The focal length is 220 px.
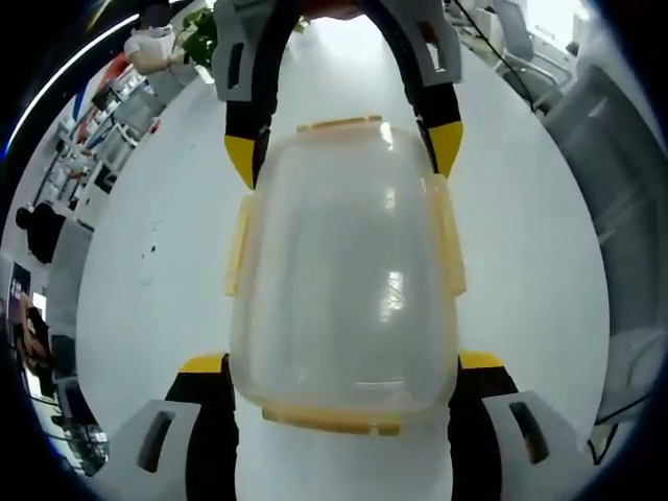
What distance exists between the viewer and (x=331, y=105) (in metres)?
0.259

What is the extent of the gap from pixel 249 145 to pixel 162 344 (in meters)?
0.243

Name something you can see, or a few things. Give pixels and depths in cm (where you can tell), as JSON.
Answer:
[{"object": "clear plastic container", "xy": [344, 282]}, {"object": "white round table", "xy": [157, 292], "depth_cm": 20.9}, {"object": "plant", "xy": [204, 37]}]

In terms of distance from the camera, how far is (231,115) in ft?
0.311

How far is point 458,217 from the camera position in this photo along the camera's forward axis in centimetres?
16.7

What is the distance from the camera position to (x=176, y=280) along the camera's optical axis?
207mm

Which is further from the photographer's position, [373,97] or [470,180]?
[373,97]

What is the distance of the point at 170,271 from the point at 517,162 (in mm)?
428

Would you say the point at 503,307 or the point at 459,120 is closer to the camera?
the point at 459,120

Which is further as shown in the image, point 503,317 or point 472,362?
point 503,317

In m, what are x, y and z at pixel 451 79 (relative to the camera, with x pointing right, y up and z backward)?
(0.054, 0.083, -0.072)

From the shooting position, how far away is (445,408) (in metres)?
0.116

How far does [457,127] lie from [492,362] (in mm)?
117

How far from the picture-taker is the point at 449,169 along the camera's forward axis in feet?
0.380

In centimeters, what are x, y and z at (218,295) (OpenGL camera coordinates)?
(-11.6, -4.2, -18.7)

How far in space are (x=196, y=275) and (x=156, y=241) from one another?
0.427 ft

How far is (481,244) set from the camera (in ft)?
0.508

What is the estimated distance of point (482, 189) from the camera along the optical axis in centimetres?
17.2
